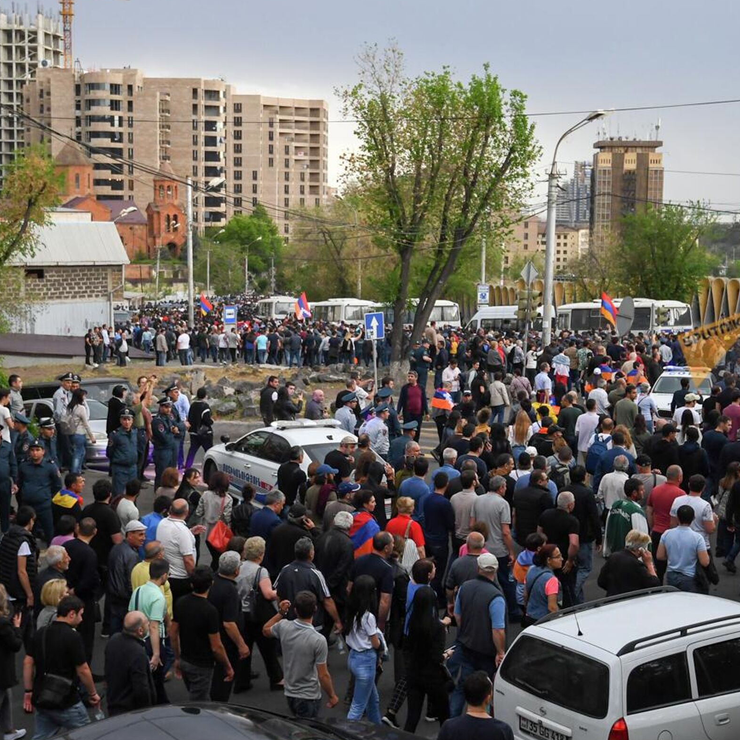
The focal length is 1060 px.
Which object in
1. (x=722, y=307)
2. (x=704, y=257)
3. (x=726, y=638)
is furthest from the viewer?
(x=704, y=257)

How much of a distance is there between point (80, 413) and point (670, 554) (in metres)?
10.3

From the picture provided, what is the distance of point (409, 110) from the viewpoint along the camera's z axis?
34.1m

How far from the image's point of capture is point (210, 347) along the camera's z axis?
4017 centimetres

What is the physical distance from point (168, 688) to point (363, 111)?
26.8m

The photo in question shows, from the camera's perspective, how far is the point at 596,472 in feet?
46.4

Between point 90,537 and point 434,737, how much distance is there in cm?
354

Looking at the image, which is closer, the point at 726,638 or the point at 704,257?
the point at 726,638

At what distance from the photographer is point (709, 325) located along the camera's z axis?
43218 mm

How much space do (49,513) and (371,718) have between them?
615 centimetres

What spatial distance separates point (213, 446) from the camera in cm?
1891

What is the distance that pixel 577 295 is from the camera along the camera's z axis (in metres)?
69.8

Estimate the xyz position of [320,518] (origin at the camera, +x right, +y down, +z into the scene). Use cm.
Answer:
(-56, 167, 1199)

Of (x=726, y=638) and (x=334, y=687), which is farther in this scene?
(x=334, y=687)

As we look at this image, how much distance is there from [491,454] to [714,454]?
3107 mm

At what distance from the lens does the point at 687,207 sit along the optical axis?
62.1m

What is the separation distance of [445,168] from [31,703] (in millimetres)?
28499

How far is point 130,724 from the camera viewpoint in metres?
5.43

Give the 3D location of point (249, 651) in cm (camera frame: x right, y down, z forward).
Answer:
(-102, 238, 904)

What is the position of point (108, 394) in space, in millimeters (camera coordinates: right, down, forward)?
(-5073, 479, 20636)

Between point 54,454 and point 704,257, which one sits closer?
point 54,454

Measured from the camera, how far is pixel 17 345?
39361mm

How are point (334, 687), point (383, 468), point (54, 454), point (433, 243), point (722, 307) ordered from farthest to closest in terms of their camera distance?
point (722, 307)
point (433, 243)
point (54, 454)
point (383, 468)
point (334, 687)
